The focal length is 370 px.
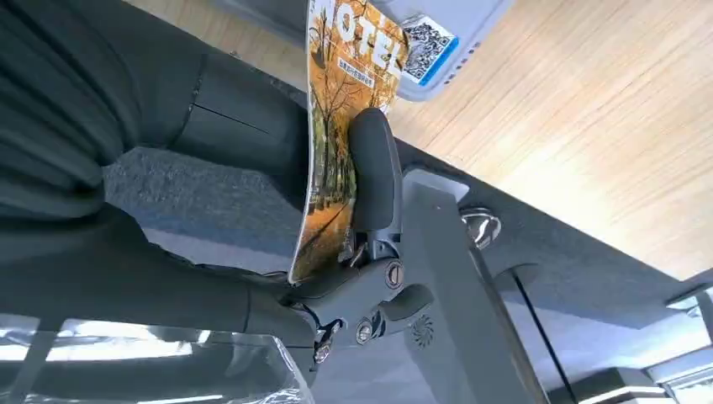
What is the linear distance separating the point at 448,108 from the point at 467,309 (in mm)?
973

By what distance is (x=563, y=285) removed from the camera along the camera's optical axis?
2367mm

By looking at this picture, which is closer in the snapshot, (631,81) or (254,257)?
(631,81)

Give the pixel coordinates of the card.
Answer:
(341, 127)

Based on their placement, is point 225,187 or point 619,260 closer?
point 225,187

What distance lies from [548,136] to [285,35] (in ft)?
0.558

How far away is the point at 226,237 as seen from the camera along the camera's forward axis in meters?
1.478

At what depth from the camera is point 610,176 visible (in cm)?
26.2

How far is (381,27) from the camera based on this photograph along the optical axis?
0.414ft

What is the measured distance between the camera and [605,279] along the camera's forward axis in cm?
242.3

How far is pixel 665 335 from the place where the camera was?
12.108 ft

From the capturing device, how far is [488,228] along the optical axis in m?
1.676

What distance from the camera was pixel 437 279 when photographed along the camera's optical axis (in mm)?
1088

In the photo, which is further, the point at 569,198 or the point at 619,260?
the point at 619,260

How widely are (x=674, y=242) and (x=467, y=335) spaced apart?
718mm

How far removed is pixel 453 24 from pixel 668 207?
29.4 centimetres

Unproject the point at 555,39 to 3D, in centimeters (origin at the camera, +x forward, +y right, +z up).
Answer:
(17.8, 9.8, 8.2)

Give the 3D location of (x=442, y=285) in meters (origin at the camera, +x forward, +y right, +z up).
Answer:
(1.080, 0.254, -0.242)
